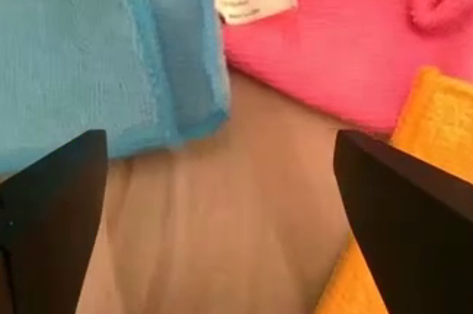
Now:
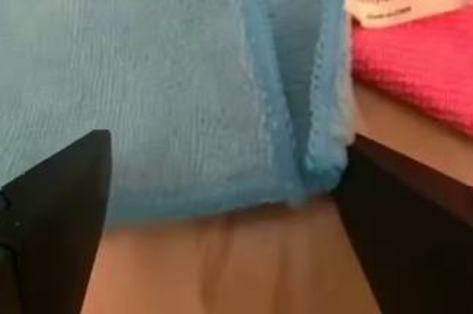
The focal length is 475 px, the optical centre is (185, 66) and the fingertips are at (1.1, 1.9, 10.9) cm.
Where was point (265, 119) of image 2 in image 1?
[151, 88]
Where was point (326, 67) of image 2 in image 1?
[206, 49]
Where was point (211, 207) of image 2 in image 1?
[112, 154]
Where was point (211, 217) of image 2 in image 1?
[113, 162]
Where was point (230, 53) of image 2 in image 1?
[124, 41]
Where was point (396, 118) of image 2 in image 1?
[243, 86]
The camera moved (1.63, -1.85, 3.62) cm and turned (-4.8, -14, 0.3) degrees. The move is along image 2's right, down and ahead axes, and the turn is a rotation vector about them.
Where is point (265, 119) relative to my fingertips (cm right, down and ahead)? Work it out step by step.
Match in image 1: (151, 88)
Lens distortion: small
Corrected for the turn = (151, 88) rotated by (4.8, 14, -0.3) degrees = (268, 48)
Shift in y = 48 - 119 = -71 px
Pixels from centre = 48 - 66 = -18 px
Depth = (focal length * move down - pixels from centre * move ahead) / shift = (475 * (-1.85) - (-18) * 3.62) / (-71) = (-878.75 - (-65.16)) / (-71) = -813.59 / (-71) = 11.5 cm
Right of the camera = (x - centre x) * depth / focal length = (265 - 185) * 11.5 / 475 = 1.9 cm
Down from the camera = (y - centre y) * depth / focal length = (119 - 66) * 11.5 / 475 = 1.3 cm
Offset = (right, down, depth) - fingertips = (1.9, 1.3, 11.5) - (1.1, 1.9, 10.9) = (0.8, -0.6, 0.6) cm
Between the fingers? maybe
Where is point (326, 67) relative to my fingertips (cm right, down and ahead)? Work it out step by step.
Match in image 1: (206, 49)
Lens distortion: small
Corrected for the turn = (206, 49) rotated by (4.8, 14, -0.3) degrees = (326, 7)
Shift in y = 7 - 67 = -60 px
Pixels from centre = 7 - 66 = -59 px
Depth = (focal length * move down - pixels from centre * move ahead) / shift = (475 * (-1.85) - (-59) * 3.62) / (-60) = (-878.75 - (-213.58)) / (-60) = -665.17 / (-60) = 11.1 cm
Right of the camera = (x - centre x) * depth / focal length = (326 - 185) * 11.1 / 475 = 3.3 cm
Down from the camera = (y - centre y) * depth / focal length = (67 - 66) * 11.1 / 475 = 0.0 cm
Offset = (right, down, depth) - fingertips = (3.3, 0.0, 11.1) - (1.1, 1.9, 10.9) = (2.2, -1.9, 0.2) cm
Between the fingers? maybe
